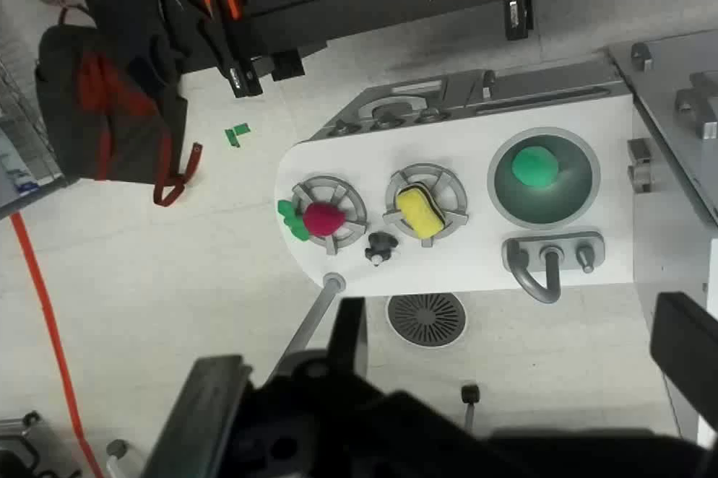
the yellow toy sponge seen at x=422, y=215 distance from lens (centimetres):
80.2
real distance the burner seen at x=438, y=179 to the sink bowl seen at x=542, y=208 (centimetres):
16.8
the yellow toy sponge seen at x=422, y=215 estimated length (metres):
0.085
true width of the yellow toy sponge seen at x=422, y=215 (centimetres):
5.4
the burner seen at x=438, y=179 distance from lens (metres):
0.829
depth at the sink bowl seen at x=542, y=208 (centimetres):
82.8
